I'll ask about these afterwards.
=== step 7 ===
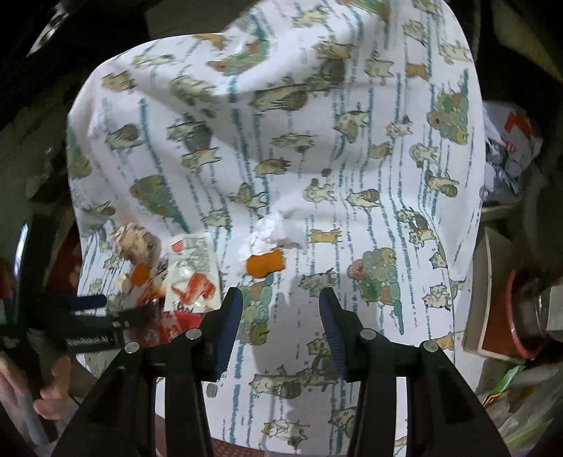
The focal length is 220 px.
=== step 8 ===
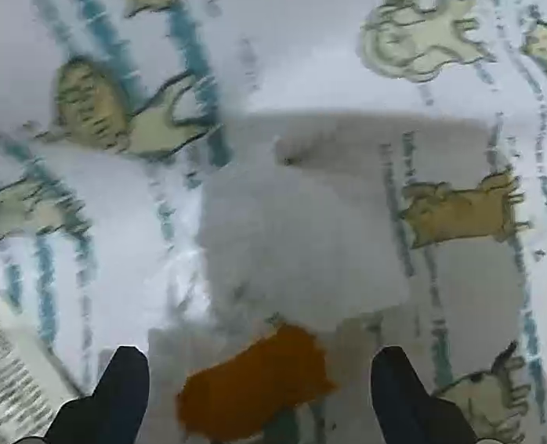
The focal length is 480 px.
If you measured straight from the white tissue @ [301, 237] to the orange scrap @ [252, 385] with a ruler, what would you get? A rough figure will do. approx. 2 in
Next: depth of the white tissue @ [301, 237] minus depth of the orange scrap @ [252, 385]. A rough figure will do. approx. 1 in
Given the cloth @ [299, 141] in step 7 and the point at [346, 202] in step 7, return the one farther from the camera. the point at [346, 202] in step 7
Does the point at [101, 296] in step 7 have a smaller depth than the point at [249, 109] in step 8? nope
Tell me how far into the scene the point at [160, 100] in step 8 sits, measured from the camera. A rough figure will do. approx. 4 in
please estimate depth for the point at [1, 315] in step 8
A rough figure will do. approx. 6 in
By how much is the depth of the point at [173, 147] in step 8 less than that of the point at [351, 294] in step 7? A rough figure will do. 4 in
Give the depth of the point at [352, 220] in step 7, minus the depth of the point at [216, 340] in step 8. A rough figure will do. 5 in
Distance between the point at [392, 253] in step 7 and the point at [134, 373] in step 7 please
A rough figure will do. approx. 11 in
